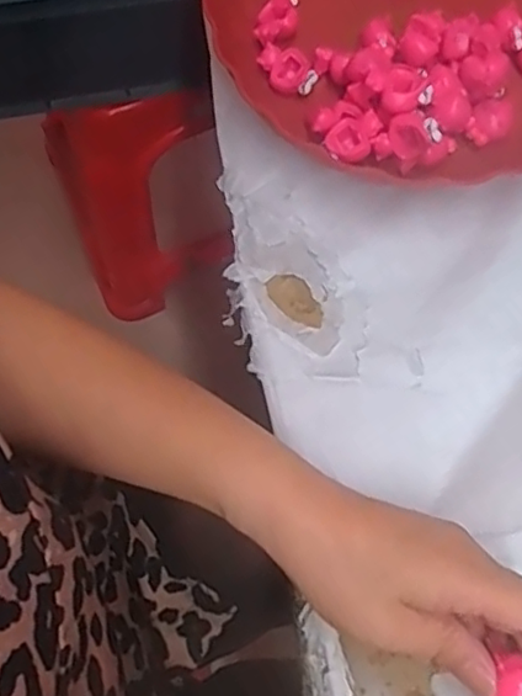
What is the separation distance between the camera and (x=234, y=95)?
0.421 meters

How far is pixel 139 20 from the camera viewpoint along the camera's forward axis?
605mm

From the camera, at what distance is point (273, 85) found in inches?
16.48

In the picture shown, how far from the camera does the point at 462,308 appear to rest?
0.390 m

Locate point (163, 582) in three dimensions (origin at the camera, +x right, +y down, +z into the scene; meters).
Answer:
(-0.064, 0.149, 0.477)

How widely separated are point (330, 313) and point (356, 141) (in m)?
0.096

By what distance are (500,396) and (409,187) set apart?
126 millimetres

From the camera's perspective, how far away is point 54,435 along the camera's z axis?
14.16 inches

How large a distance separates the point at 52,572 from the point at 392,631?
13.9 cm

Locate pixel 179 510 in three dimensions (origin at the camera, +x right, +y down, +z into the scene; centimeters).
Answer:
(-5.3, 10.3, 47.1)

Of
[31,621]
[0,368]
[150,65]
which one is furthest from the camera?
[150,65]

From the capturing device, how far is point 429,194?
41.0cm

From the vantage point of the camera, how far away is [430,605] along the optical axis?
0.301m

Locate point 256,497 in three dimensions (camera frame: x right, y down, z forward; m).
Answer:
(-0.002, 0.064, 0.321)

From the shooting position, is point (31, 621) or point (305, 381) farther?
point (305, 381)

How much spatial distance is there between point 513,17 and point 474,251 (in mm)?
146

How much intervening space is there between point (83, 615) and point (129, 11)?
50.2 cm

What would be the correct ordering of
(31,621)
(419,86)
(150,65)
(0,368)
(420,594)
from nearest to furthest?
(31,621), (420,594), (0,368), (419,86), (150,65)

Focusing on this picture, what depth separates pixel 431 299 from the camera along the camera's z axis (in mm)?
392

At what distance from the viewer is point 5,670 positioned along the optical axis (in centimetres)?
21.9

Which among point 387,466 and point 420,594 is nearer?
point 420,594

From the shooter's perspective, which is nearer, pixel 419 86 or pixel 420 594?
pixel 420 594

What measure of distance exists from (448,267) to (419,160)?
0.204ft
